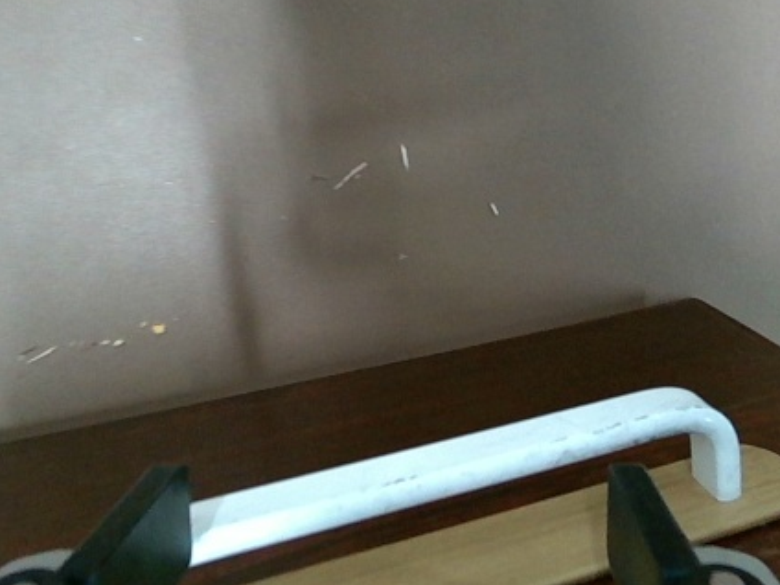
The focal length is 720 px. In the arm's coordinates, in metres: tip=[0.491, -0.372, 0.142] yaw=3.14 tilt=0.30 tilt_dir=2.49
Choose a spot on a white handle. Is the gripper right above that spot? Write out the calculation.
White handle: at (236, 523)
Spot straight below the gripper: (398, 483)
Error right in the picture: about -0.036 m
Error up in the picture: about 0.000 m
Picture right, in the arm's axes = (cos(yaw), sin(yaw)) = (cos(3.14), sin(3.14)) = (-1.000, 0.002)
Picture up, in the arm's axes = (-sin(yaw), cos(yaw)) = (-0.002, -1.000)
Move = error right * picture right + error up * picture up = -0.036 * (-1.000, 0.002) + 0.000 * (-0.002, -1.000) = (0.036, 0.000) m
Target = tip + move = (0.491, -0.372) + (0.036, 0.000) = (0.527, -0.372) m
Length of the move = sqrt(0.036^2 + 0.000^2) = 0.036 m
Lined up (within 0.02 m)? 0.036 >= 0.02, so no
